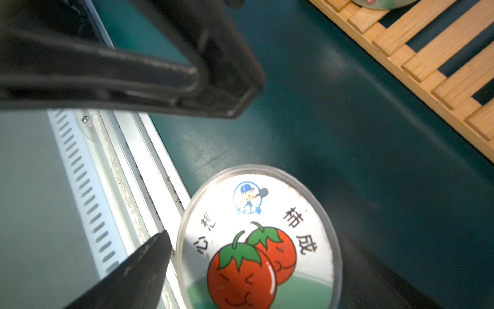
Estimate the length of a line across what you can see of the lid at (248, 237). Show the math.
Actual size: about 8.1 cm
Edges: (178, 237), (336, 237)
Size in pixels = 336 - 178 = 158 px
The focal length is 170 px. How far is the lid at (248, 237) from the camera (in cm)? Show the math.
Distance from the camera = focal length * actual size / size in pixels = 170 * 8.1 / 158 = 8.7 cm
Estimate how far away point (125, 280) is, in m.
0.07
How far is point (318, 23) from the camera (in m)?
0.20
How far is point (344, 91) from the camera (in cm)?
17.8
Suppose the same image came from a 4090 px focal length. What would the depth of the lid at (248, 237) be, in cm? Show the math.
Distance from the camera = focal length * actual size / size in pixels = 4090 * 8.1 / 158 = 209.7 cm
